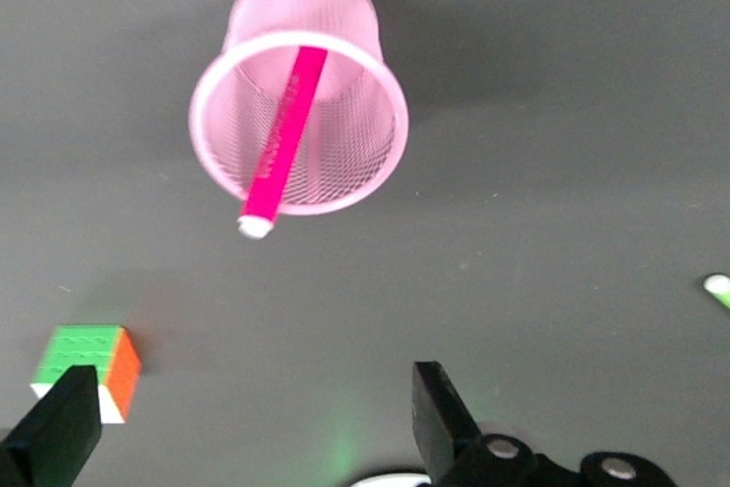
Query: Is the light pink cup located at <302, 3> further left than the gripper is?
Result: Nope
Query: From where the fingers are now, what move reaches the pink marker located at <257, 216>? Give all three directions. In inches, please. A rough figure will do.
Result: 0 left, then 2 up, then 3 forward
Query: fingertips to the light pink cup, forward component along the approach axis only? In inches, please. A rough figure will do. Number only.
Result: 3
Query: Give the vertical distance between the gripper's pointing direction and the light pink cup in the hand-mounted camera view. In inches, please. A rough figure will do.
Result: 5 up
